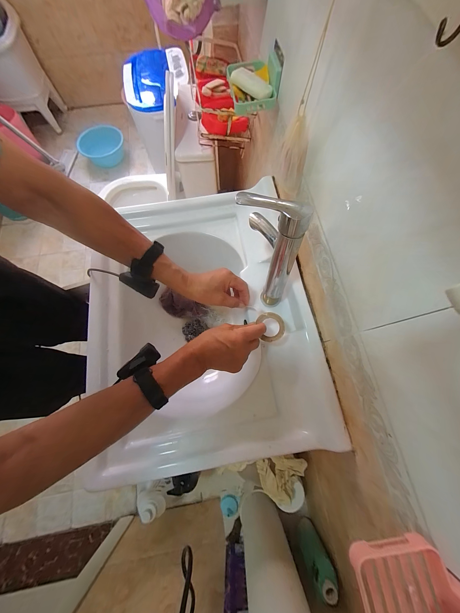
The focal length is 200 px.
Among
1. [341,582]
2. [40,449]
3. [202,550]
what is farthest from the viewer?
[202,550]

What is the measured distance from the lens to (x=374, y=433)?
281mm

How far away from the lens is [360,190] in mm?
250

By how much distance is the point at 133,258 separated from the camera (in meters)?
0.354

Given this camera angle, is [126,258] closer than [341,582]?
Yes

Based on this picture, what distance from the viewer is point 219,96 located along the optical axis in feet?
2.033

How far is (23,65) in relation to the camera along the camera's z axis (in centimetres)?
138.4

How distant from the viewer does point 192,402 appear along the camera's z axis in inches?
18.68

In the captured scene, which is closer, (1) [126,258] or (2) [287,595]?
(1) [126,258]

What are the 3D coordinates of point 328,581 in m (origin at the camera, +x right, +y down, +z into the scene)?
(0.245, 0.681, 0.502)

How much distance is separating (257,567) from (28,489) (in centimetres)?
57.8

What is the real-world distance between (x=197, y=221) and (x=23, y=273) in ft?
1.534

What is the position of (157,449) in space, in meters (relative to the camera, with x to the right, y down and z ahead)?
(-0.137, 0.269, 0.381)

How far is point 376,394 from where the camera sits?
0.268 m

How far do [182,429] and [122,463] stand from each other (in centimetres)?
11.5

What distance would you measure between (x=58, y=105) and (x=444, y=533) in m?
3.019

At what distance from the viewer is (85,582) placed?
2.348 ft

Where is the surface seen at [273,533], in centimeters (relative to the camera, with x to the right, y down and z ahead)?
(11.7, 61.2, 54.6)

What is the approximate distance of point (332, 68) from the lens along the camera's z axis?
263mm

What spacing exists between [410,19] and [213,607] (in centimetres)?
118.4

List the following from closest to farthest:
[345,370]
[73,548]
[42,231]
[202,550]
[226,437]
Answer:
[345,370] < [226,437] < [202,550] < [73,548] < [42,231]

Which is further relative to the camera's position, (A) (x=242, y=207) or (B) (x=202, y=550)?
(B) (x=202, y=550)

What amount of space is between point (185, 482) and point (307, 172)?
0.783 metres
